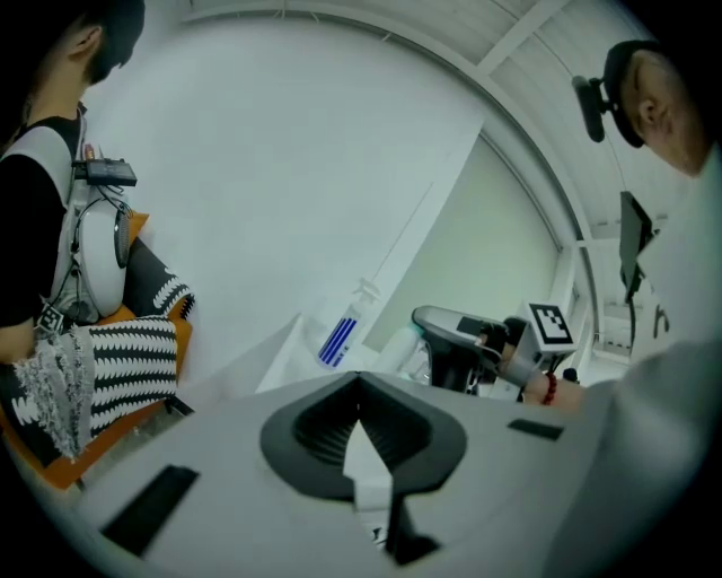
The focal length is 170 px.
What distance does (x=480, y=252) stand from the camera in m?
0.91

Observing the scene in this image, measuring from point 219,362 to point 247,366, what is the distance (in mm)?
124

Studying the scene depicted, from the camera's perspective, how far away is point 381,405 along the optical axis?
8.0cm

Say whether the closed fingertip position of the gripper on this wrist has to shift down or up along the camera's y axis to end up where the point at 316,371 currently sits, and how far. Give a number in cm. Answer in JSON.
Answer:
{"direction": "down", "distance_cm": 14.2}

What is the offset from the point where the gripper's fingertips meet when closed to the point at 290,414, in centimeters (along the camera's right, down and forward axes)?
(-3.5, -0.4, -5.5)

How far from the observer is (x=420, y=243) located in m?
0.64

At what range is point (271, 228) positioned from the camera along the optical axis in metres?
0.54

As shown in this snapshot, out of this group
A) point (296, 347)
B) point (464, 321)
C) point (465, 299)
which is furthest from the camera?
point (465, 299)

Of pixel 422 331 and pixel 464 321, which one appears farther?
pixel 422 331

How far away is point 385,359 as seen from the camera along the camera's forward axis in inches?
7.24

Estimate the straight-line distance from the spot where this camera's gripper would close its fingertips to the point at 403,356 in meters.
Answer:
0.09

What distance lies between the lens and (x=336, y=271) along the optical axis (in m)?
0.59

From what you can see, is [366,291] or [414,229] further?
[414,229]

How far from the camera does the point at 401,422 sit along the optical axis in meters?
0.07

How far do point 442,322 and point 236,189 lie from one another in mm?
767

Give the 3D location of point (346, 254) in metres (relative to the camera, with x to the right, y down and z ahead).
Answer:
(-0.044, -0.122, 0.593)

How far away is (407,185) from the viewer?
623 millimetres

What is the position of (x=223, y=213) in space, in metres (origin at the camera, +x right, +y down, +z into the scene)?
(-0.501, -0.279, 0.502)

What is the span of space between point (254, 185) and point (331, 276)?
45.3cm

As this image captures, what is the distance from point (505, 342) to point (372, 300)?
0.30 m

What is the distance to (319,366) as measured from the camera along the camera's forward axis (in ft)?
1.31

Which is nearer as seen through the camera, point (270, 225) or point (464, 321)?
point (464, 321)

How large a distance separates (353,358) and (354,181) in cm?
64.9

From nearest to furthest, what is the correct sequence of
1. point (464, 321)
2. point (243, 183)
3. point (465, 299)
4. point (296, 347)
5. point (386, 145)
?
point (464, 321) → point (296, 347) → point (243, 183) → point (386, 145) → point (465, 299)

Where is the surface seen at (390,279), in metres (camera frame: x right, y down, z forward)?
(0.118, -0.036, 0.627)

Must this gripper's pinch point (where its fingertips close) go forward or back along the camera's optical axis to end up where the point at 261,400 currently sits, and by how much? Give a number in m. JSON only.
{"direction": "back", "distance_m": 0.045}

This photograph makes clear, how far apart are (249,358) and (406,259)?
2.307ft
